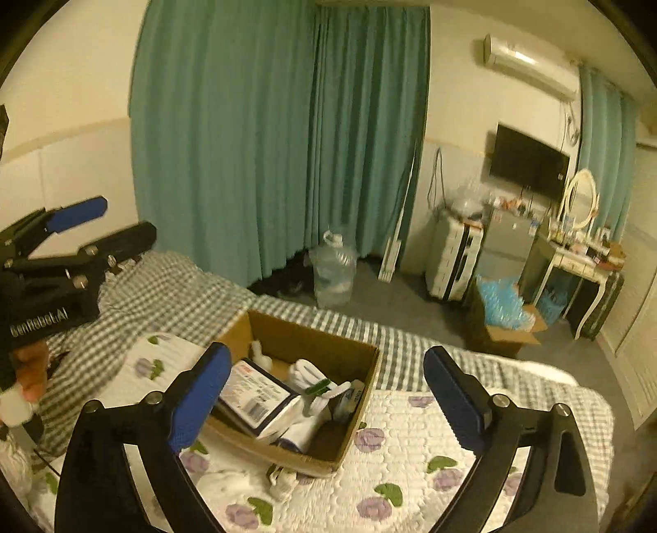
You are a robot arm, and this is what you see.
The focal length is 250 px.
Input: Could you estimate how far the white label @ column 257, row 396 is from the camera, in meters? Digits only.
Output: 0.290
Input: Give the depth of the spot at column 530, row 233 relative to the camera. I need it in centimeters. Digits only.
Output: 133.6
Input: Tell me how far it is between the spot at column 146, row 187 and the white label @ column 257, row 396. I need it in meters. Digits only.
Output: 0.809
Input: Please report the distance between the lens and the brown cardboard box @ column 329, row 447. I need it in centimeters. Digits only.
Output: 30.4
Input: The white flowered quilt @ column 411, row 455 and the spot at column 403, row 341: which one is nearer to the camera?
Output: white flowered quilt @ column 411, row 455
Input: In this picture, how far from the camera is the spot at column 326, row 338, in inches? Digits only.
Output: 14.6
